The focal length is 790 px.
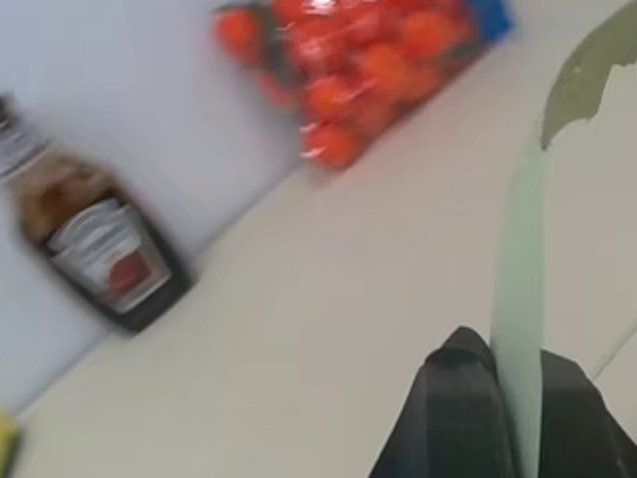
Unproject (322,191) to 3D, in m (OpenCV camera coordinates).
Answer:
(0.005, -0.035, 0.591)

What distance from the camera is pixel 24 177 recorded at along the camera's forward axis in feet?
1.789

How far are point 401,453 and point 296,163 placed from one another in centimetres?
59.8

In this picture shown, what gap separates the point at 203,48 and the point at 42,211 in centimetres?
17.3

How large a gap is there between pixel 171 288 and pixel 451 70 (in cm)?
26.6

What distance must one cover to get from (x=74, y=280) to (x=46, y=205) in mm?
55

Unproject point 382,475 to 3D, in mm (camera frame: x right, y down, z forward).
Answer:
(6, 22, 70)

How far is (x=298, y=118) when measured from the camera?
0.657m

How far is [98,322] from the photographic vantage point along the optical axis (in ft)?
2.006

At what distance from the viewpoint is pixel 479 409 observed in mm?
72

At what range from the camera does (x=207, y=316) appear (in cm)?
53.8

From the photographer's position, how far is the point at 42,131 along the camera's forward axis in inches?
22.73

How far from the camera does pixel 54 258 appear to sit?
557 millimetres

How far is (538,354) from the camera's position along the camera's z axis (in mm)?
79

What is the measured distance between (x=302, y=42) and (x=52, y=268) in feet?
0.764

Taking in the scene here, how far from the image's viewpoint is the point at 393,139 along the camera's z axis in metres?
0.587

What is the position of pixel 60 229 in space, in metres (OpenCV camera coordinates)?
(-0.169, -0.006, 0.552)
